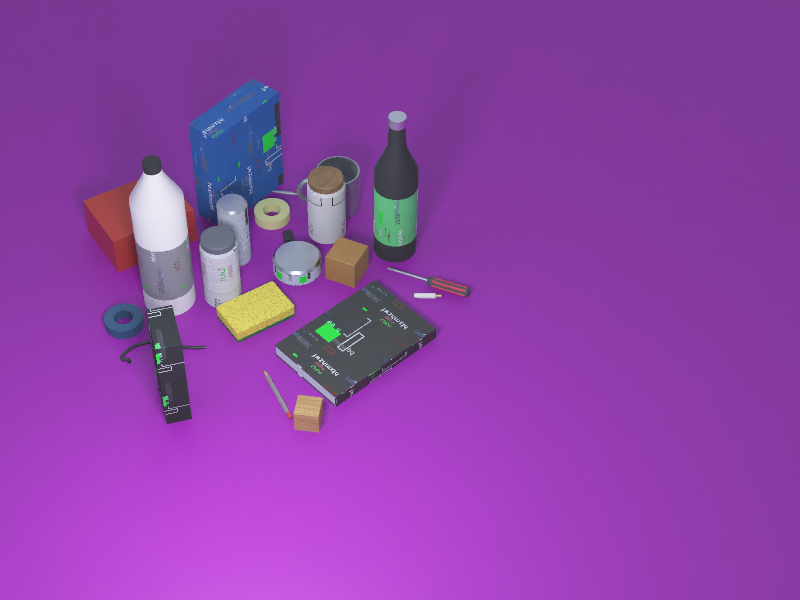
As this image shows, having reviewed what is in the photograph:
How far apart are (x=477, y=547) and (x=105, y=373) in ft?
2.256

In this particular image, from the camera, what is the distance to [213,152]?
2543 millimetres

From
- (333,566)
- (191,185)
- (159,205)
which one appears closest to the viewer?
(333,566)

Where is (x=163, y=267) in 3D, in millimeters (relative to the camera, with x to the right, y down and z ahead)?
(-390, -54, 2434)

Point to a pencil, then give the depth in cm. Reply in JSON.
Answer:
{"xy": [278, 395], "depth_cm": 239.3}

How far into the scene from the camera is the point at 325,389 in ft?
7.837

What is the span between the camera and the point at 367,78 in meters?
2.982

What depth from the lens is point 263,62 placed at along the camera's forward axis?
9.885 ft

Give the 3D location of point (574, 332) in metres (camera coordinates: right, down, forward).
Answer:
(0.297, 0.055, 2.510)

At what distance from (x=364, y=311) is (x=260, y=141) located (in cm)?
37.9

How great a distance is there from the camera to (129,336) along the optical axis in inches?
97.68

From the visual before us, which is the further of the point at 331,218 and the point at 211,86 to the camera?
the point at 211,86

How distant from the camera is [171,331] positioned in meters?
2.253

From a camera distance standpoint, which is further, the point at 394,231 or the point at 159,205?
the point at 394,231

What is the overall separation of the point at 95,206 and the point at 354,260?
47.0cm

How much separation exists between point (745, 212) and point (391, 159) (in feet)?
2.312

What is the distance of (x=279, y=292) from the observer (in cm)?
252.7

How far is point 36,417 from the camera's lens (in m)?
2.363
